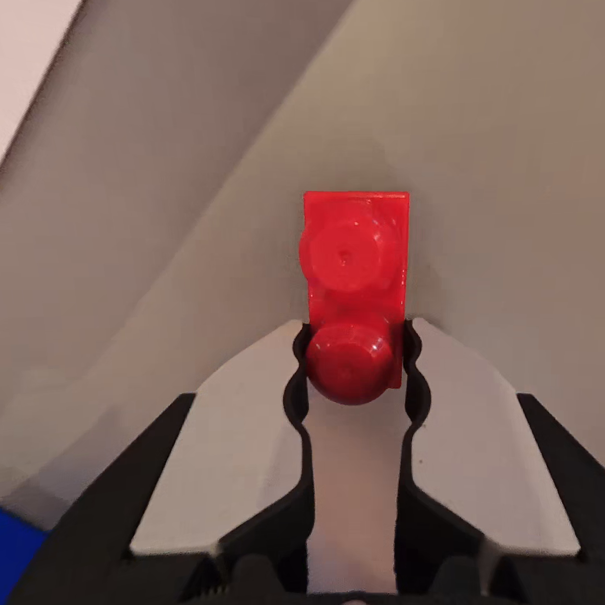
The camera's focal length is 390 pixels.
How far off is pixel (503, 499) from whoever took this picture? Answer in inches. Somewhere near 2.4 inches.
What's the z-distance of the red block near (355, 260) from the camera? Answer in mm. About 102 millimetres.
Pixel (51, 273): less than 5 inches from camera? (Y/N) N
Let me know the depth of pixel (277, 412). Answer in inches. About 3.4 inches.
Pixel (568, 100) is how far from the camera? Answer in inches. It's roughly 5.3 inches from the lens.
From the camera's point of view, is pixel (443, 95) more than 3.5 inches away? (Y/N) Y
